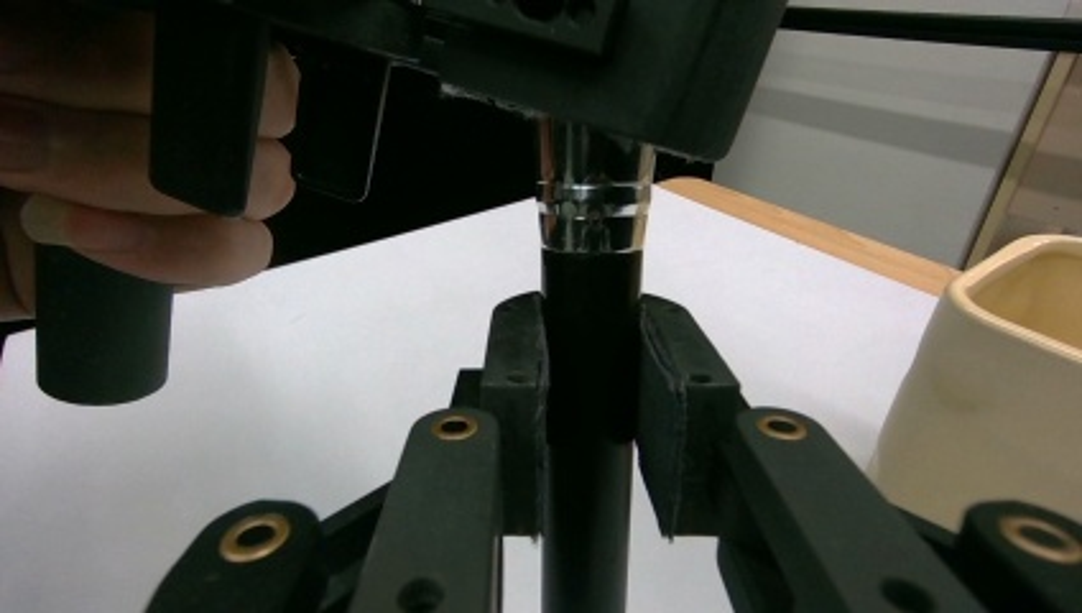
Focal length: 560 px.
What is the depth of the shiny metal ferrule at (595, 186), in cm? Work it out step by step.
Real size ~ 1.5 cm
Edges: (540, 184), (649, 188)
Size in the image = sqrt((649 - 540)**2 + (188 - 184)**2) = 109 px
Distance = focal length * real size / size in the image = 560 * 1.5 / 109 = 7.7 cm
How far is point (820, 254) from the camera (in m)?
0.411
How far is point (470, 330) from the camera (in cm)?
34.1
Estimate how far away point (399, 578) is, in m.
0.046
